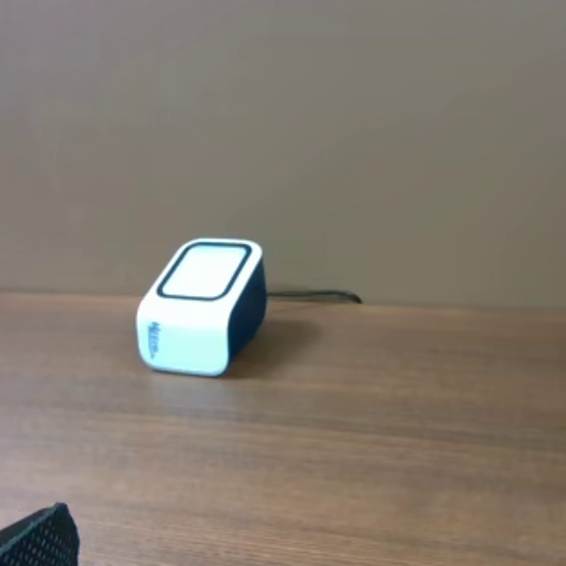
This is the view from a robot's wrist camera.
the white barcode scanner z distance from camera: 507 millimetres
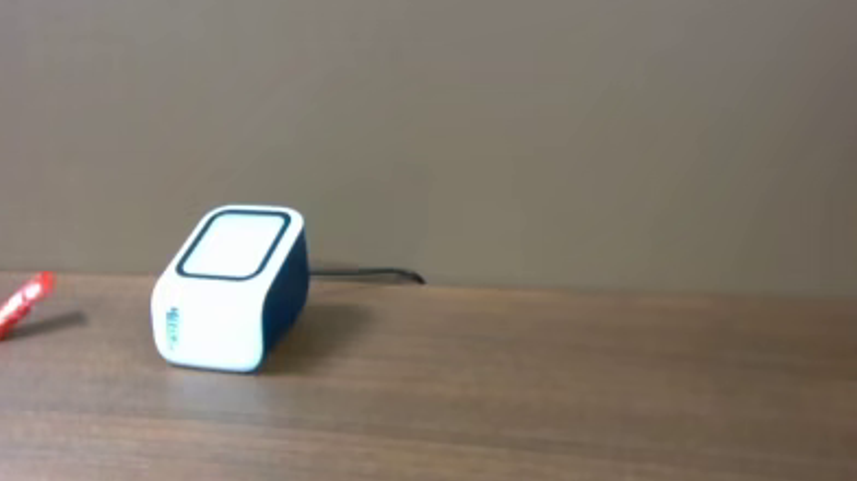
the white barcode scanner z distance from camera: 501 millimetres
